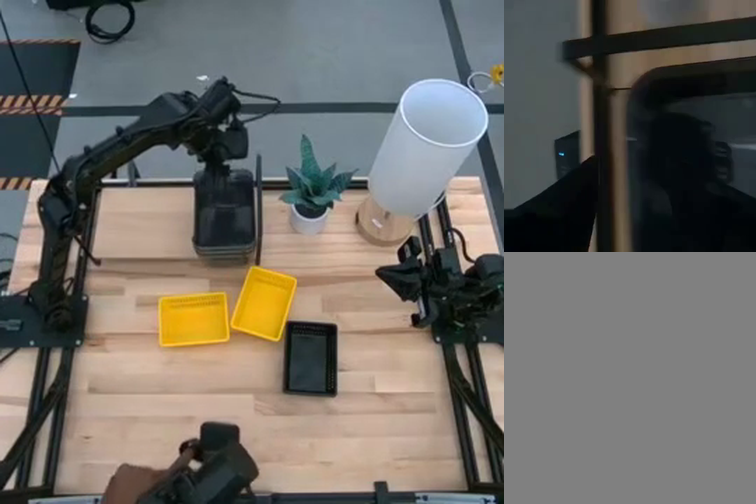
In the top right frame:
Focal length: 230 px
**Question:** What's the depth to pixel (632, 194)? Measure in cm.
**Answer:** Roughly 25.7 centimetres.

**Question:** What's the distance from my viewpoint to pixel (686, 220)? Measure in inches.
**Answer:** Roughly 3.4 inches.

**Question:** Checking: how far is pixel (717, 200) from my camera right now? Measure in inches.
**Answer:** Roughly 2.6 inches.

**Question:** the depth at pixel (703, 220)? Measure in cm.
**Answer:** Roughly 7.4 centimetres.

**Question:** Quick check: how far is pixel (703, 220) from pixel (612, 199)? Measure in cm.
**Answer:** Roughly 21.0 centimetres.

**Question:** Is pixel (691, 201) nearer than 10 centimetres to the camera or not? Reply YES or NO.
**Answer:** YES.

